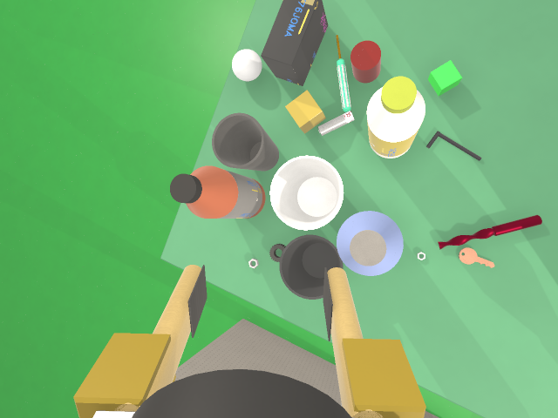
<question>How far from the camera would you say the bottle at <370, 243> is? Answer in cm. Round it.</question>
<answer>Roughly 31 centimetres</answer>
<question>Find the distance between the nut at <251, 265> and the camera. Answer in cm. Round it.</question>
<answer>Roughly 55 centimetres</answer>
<question>Quick one: point <460, 124> or point <36, 108>, which is farther out from the camera?</question>
<answer>Point <36, 108></answer>
